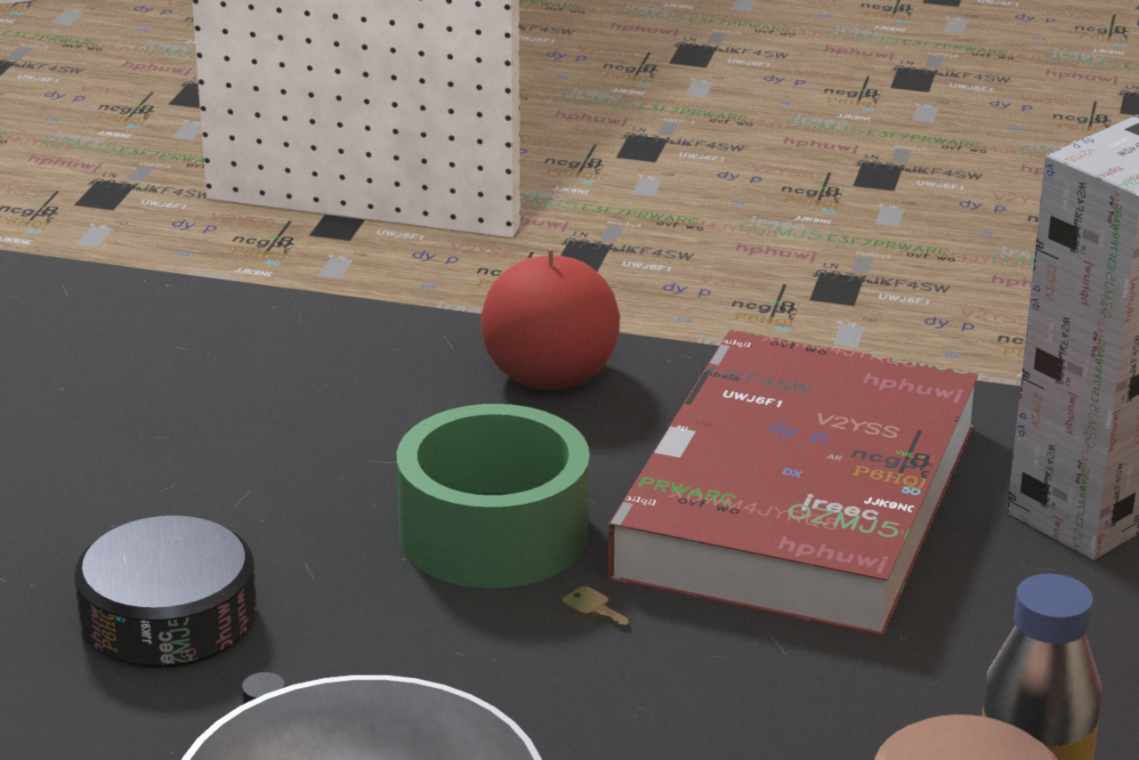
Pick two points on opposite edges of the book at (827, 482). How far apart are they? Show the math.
Real size ≈ 14.8 cm
Endpoints: (655, 447), (938, 506)
Size in the image = sqrt((938 - 655)^2 + (506 - 447)^2) = 289 px
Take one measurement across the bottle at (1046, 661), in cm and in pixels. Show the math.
Real size ≈ 6.6 cm
Endpoints: (1037, 738), (1057, 574)
Size in the image = sqrt((1057 - 1037)^2 + (738 - 574)^2) = 165 px
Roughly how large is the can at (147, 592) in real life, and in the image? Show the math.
Real size ≈ 8.3 cm
Endpoints: (77, 598), (254, 585)
Size in the image = sqrt((254 - 77)^2 + (598 - 585)^2) = 177 px
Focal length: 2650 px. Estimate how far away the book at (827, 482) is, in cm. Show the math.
Distance = focal length * real size / size in the image = 2650 * 14.8 / 289 = 135.7 cm
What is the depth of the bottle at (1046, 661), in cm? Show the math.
Distance = focal length * real size / size in the image = 2650 * 6.6 / 165 = 106.0 cm
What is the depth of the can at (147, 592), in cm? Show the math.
Distance = focal length * real size / size in the image = 2650 * 8.3 / 177 = 124.3 cm
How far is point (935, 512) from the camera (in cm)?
136.8
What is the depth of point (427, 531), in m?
1.31
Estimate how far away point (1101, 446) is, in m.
1.30
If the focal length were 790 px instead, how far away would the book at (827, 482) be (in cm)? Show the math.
Distance = focal length * real size / size in the image = 790 * 14.8 / 289 = 40.5 cm
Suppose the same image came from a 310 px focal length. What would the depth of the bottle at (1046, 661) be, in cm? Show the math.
Distance = focal length * real size / size in the image = 310 * 6.6 / 165 = 12.4 cm
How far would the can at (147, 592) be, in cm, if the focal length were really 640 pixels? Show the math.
Distance = focal length * real size / size in the image = 640 * 8.3 / 177 = 30.0 cm
